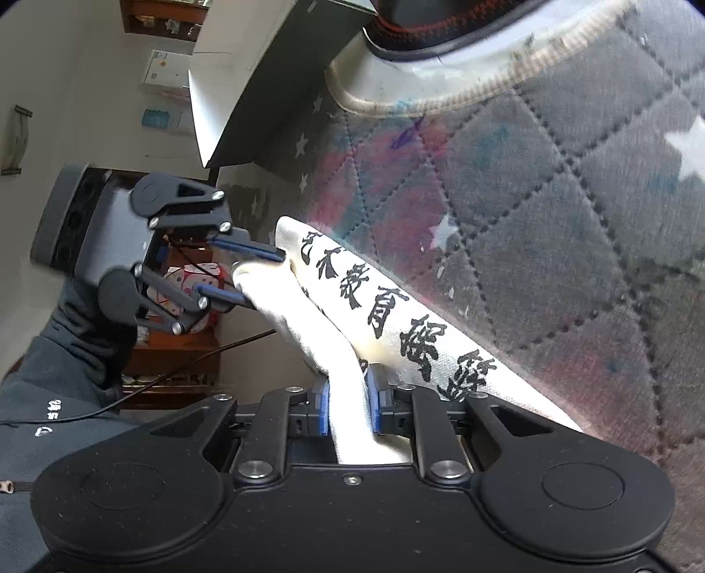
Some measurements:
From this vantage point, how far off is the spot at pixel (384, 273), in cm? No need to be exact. 18
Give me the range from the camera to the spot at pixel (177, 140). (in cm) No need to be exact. 339
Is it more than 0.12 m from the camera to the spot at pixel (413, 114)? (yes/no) Yes
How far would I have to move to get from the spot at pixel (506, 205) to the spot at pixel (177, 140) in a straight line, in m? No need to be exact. 4.39
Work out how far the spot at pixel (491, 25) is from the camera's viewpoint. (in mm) 114
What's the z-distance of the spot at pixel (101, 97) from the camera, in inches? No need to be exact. 100
